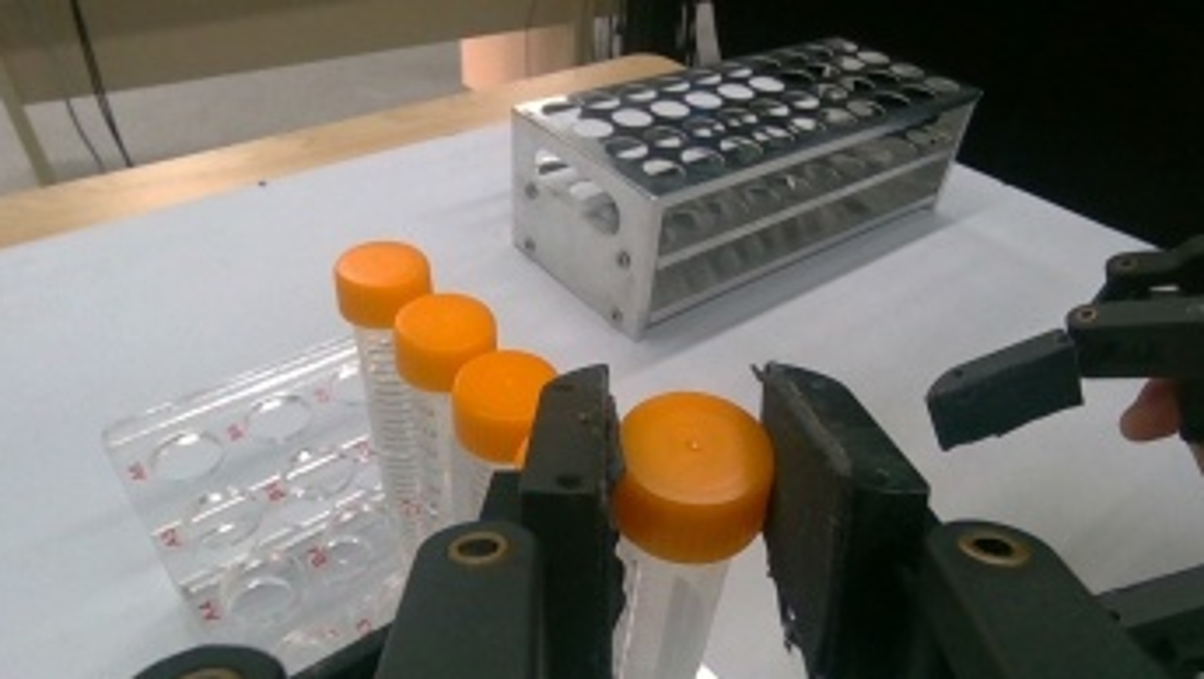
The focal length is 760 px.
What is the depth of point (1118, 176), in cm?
92.5
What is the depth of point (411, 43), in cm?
159.9
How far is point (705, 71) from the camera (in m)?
0.41
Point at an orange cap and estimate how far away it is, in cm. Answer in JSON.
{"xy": [383, 267], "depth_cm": 16.6}
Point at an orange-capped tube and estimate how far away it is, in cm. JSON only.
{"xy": [698, 449], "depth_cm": 10.1}
